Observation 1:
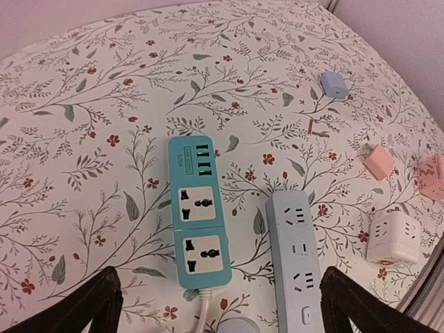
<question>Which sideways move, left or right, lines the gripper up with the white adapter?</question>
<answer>right</answer>
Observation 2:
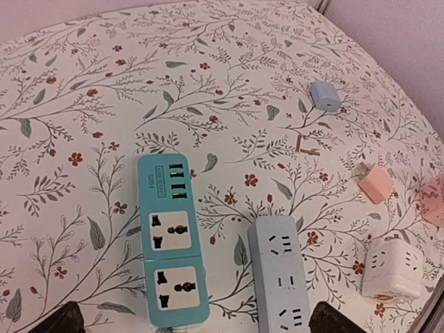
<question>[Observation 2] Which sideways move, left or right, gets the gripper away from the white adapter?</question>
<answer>left</answer>
